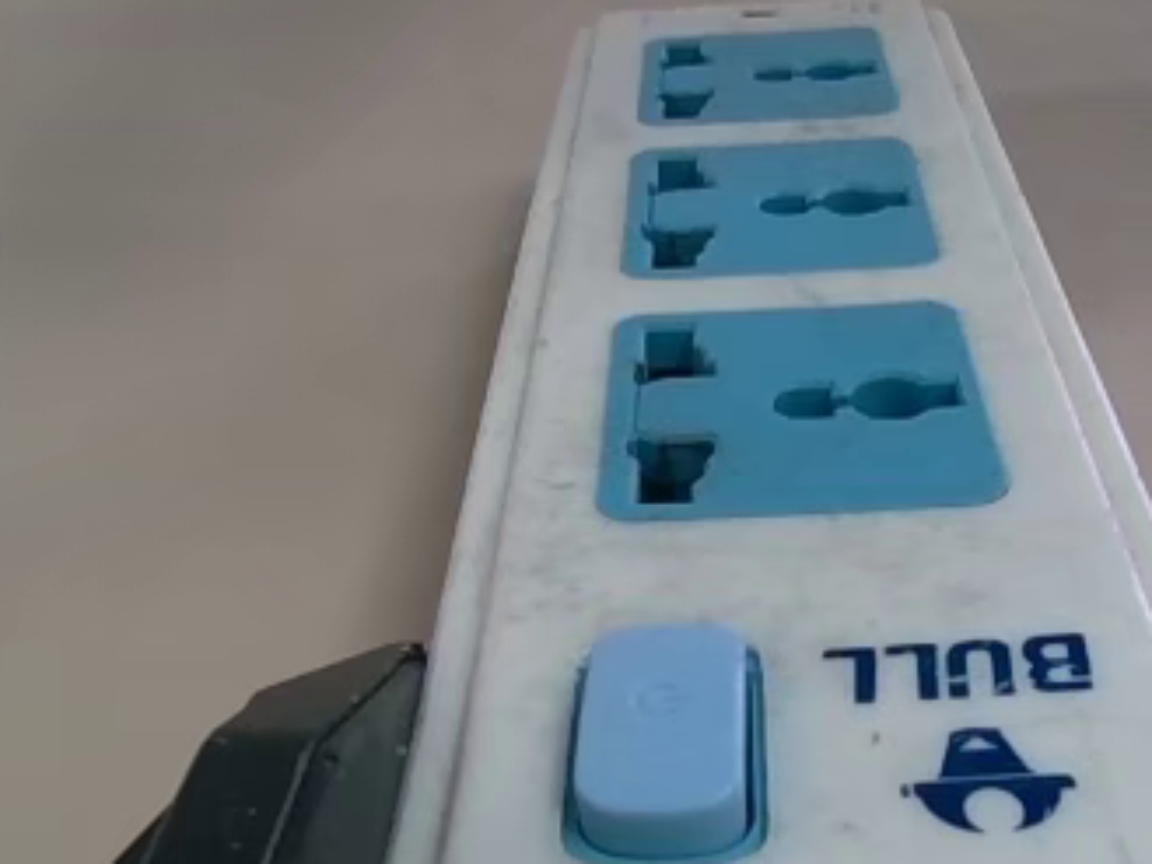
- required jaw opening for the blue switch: 1.1 centimetres.
